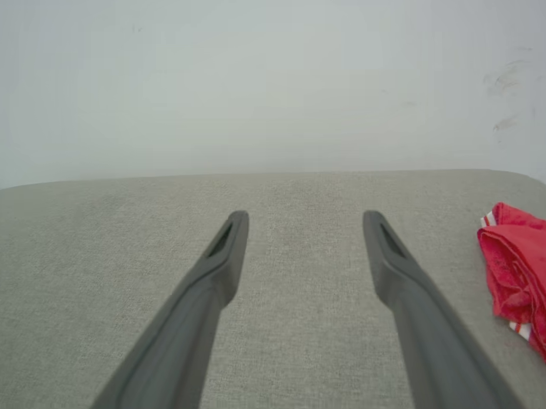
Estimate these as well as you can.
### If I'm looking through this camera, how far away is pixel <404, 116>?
Pixel <404, 116> lies at roughly 23.5 in from the camera.

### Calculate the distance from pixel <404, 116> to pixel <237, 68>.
As the crow flies, pixel <404, 116> to pixel <237, 68> is 14.7 in.

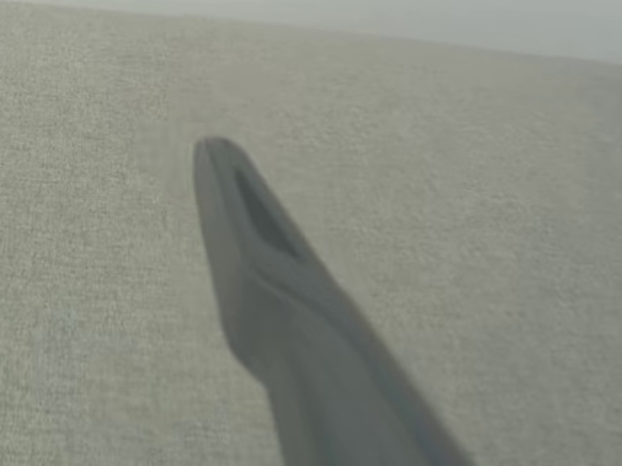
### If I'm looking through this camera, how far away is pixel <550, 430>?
Pixel <550, 430> lies at roughly 11.1 in from the camera.

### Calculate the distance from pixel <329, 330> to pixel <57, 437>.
As the crow flies, pixel <329, 330> to pixel <57, 437> is 6.7 in.

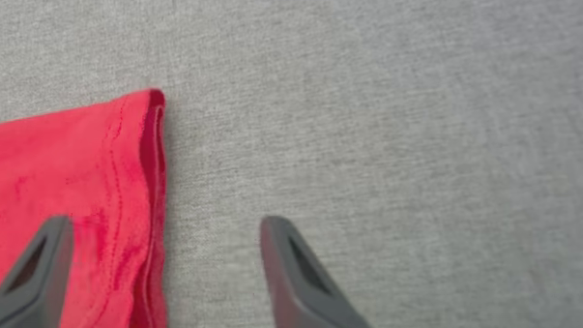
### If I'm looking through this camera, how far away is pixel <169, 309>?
Pixel <169, 309> lies at roughly 6.7 in from the camera.

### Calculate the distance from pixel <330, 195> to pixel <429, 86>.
As the crow flies, pixel <330, 195> to pixel <429, 86> is 2.2 in.

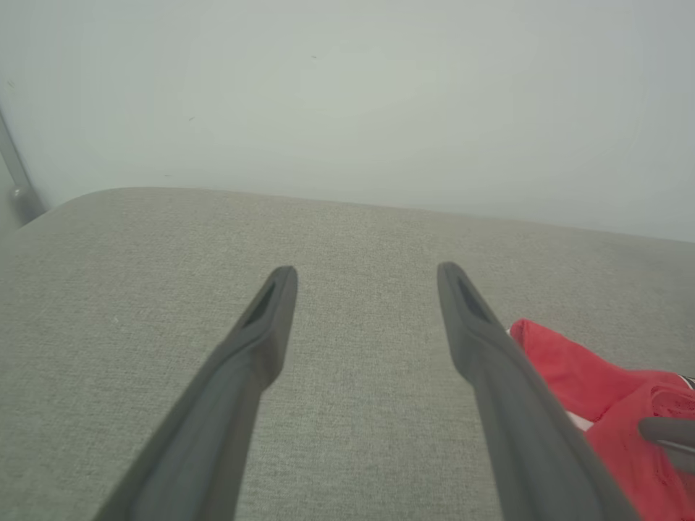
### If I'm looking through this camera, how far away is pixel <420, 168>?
Pixel <420, 168> lies at roughly 25.8 in from the camera.

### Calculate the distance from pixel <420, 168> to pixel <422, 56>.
As the crow flies, pixel <420, 168> to pixel <422, 56> is 7.5 in.

